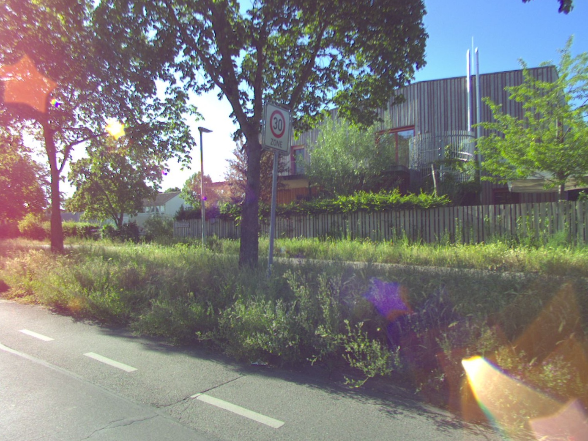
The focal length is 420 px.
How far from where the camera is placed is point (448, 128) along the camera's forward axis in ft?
72.8

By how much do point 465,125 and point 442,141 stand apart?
1.22 m

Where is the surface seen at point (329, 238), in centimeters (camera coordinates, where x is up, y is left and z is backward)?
(-69, -136, -1702)

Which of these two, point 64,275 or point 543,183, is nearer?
point 64,275

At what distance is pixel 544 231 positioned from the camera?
14.1m

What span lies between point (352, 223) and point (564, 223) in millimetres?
6934

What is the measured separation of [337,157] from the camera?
2081 cm

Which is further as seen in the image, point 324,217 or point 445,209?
point 324,217

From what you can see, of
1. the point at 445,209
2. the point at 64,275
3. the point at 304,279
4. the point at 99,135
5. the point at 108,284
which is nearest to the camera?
the point at 304,279

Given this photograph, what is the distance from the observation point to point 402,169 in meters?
20.2

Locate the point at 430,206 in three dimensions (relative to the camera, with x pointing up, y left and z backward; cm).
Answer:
(47, -485, -1584)

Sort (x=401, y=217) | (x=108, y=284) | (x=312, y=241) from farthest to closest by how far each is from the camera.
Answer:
(x=312, y=241), (x=401, y=217), (x=108, y=284)

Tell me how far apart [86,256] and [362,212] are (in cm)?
1062

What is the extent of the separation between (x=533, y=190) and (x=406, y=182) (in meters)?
6.70

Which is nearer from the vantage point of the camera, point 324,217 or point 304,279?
point 304,279

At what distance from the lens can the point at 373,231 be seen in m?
17.2

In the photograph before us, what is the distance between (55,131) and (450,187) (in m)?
16.0

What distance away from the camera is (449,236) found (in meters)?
15.5

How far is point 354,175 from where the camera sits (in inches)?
751

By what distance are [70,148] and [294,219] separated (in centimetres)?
1005

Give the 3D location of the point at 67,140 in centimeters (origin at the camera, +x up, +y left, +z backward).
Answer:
(324, 935, -1647)

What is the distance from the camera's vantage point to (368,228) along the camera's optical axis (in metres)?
17.3

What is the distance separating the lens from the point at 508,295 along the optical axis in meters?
4.73
